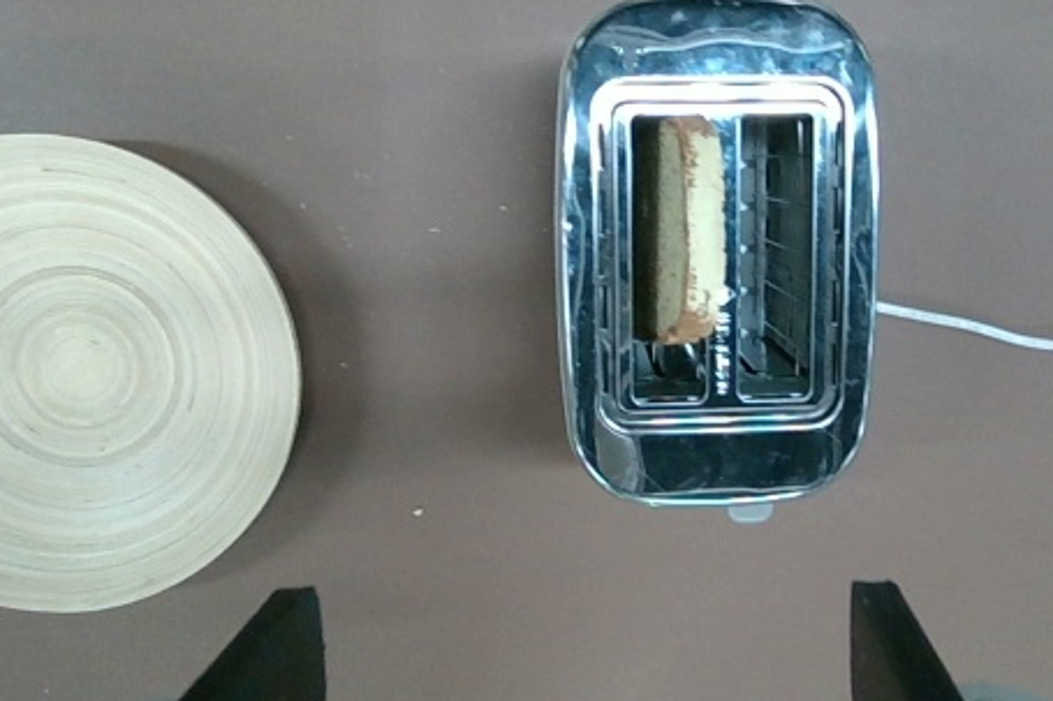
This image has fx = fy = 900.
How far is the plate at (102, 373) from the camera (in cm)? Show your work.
Actual span ≈ 30.1 cm
Edge pixels: (100, 144), (100, 607)
Span in pixels = 607 - 144 = 463 px
Distance from the camera = focal length * actual span / span in pixels = 900 * 30.1 / 463 = 58.5 cm
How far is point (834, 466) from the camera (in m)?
0.451
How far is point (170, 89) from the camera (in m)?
0.574
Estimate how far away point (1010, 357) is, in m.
0.639
